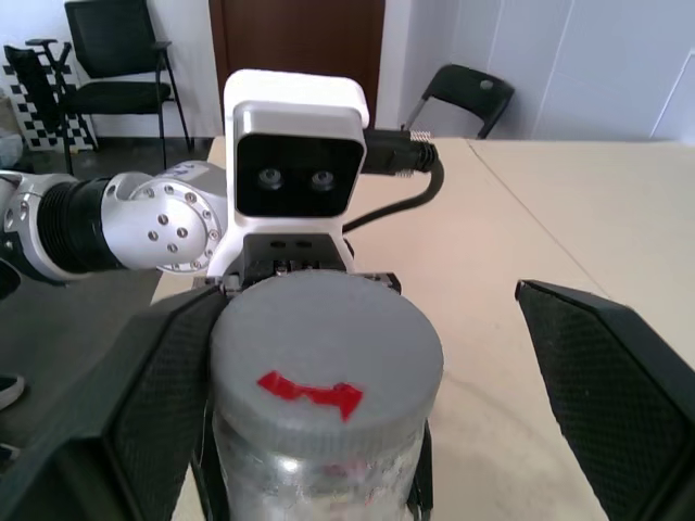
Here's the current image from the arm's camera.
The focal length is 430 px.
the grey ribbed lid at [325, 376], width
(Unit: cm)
Just about 4.3 centimeters.
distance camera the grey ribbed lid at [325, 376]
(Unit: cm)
Looks like 7.6 centimeters.
